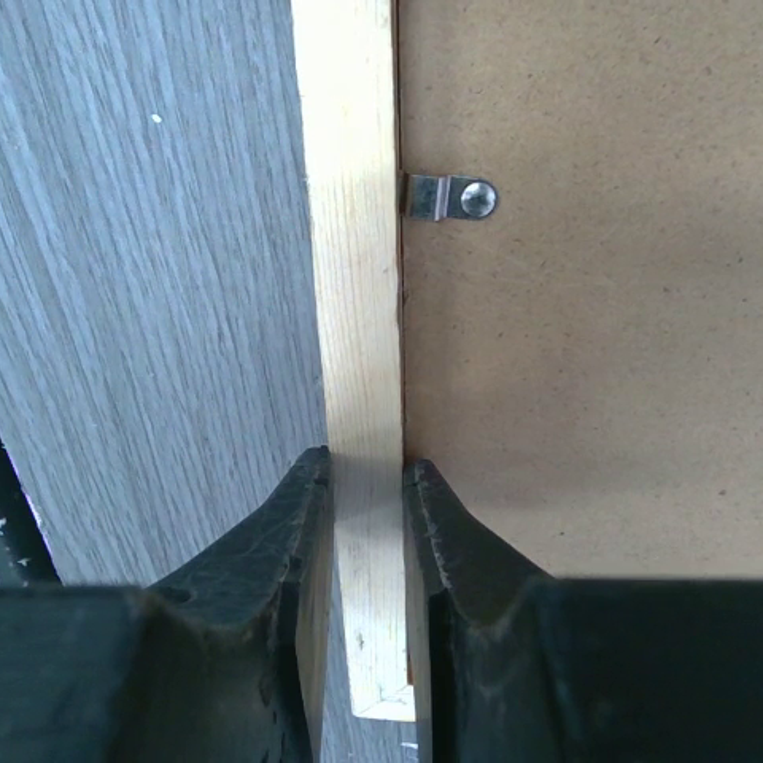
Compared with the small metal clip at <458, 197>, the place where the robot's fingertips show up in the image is lower.
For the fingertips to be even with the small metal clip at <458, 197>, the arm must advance 21 mm.
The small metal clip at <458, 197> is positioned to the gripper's right.
